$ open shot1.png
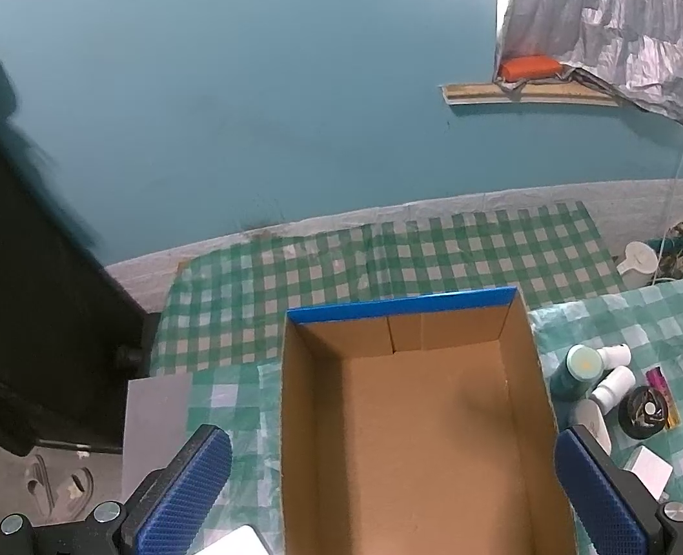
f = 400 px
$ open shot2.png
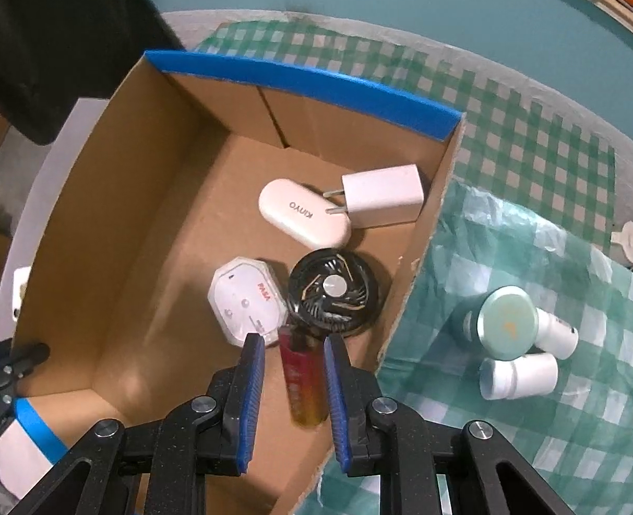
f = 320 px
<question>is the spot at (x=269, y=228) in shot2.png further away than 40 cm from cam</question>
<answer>nope</answer>
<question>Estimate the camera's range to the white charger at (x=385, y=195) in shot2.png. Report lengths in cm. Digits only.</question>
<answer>20.2</answer>
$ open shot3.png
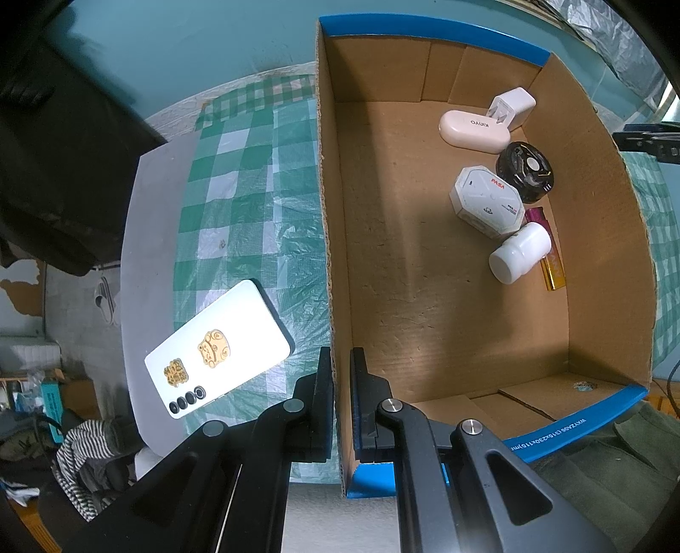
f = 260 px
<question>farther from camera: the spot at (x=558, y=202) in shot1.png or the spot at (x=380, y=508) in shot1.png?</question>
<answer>spot at (x=558, y=202) in shot1.png</answer>
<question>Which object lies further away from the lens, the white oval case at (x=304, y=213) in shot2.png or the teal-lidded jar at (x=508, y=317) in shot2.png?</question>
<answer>white oval case</answer>
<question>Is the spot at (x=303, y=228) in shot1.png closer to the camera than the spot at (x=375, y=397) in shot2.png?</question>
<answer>nope</answer>
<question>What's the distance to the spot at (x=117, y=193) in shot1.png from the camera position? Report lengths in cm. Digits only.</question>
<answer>90.0</answer>
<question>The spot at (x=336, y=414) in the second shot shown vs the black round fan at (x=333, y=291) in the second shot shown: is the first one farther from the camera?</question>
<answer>nope</answer>
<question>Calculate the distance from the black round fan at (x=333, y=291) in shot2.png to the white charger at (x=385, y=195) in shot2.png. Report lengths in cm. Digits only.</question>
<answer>7.2</answer>
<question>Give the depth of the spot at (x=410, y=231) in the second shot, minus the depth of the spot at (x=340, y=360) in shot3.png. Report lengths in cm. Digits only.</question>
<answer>13.1</answer>
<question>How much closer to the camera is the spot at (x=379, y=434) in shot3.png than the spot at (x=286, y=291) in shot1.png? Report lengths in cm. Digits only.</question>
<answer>94.5</answer>
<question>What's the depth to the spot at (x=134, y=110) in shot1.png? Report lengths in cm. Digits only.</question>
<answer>72.6</answer>
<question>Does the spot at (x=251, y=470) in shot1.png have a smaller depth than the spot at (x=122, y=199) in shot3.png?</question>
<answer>yep</answer>
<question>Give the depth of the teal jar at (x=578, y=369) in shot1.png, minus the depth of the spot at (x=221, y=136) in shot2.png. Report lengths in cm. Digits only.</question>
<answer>6.1</answer>
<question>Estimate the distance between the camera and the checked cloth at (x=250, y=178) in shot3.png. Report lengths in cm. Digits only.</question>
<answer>23.4</answer>
